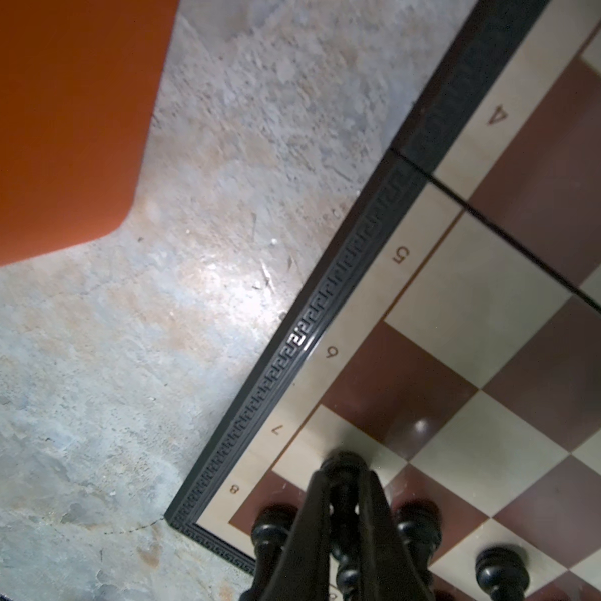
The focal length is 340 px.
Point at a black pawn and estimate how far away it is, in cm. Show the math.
Pixel: (501, 568)
Endpoints: (476, 573), (528, 573)
Size in the image = 528 - 476 = 52 px
Real size ~ 1.6 cm
Depth = focal length * real size / size in the image = 340 * 1.6 / 52 = 10.5 cm
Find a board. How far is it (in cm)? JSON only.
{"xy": [544, 332], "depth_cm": 8.2}
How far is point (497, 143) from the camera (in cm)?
7.0
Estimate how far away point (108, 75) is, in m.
0.074
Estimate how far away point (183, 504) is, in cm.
12.1
